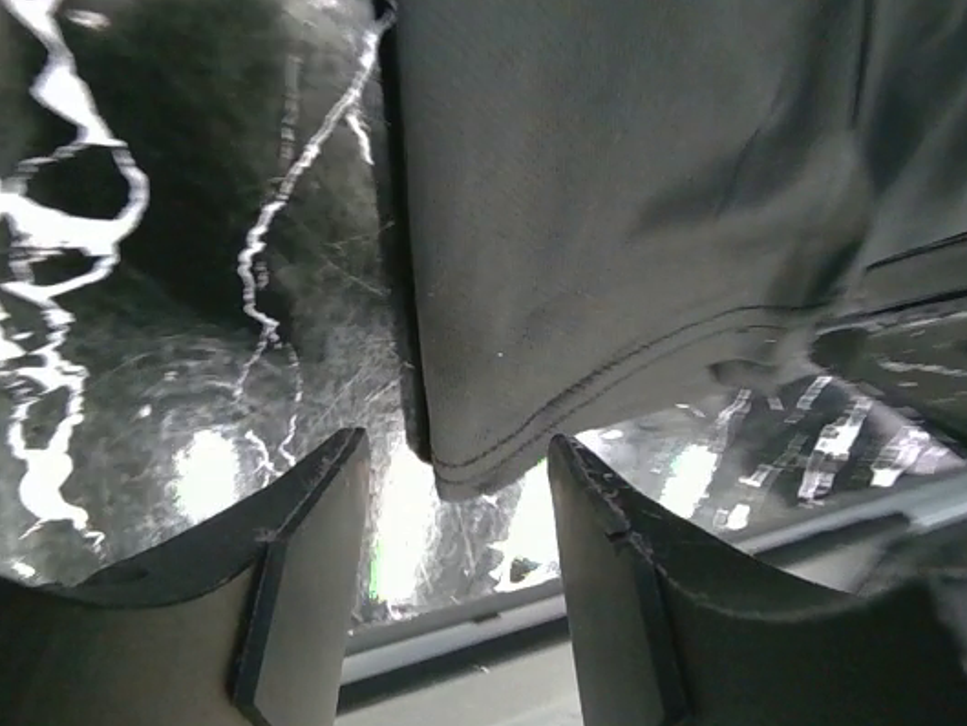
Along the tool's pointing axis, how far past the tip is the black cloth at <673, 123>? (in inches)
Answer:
2.7
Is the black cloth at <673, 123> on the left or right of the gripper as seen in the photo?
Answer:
right
